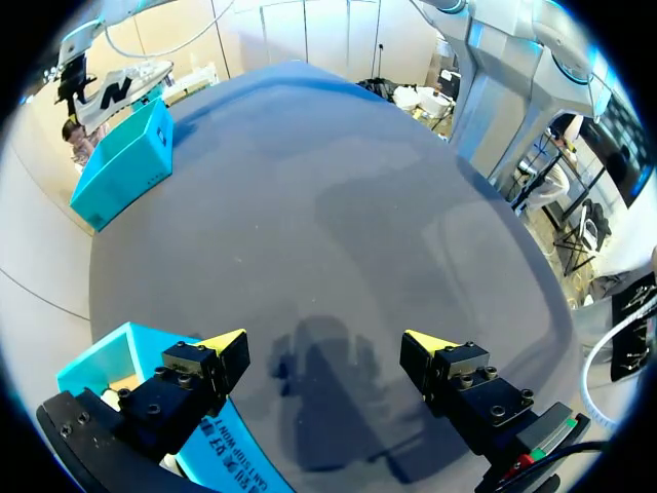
Question: Guess how far the point at <158, 250> is from the lens. Use millimeters.
Answer: approx. 319 mm

Question: Of the point at <291, 253> and the point at <274, 332>, which is a longer way from the camera?
Answer: the point at <291, 253>

Question: How far apart, point to point, are the point at <210, 82> and the point at <258, 389>? Use millimeters.
Answer: approx. 2218 mm

Question: In three-dimensional space, how far apart are the point at <158, 250> and the point at <479, 165>? Use millimeters.
Answer: approx. 1018 mm

Question: Depth of the point at <258, 389> from the viewer? Use millimeters.
Answer: approx. 229 mm

Question: Compute the norm of the vector from the point at <291, 253> to the point at <281, 159>. Use millimeters.
Answer: approx. 213 mm

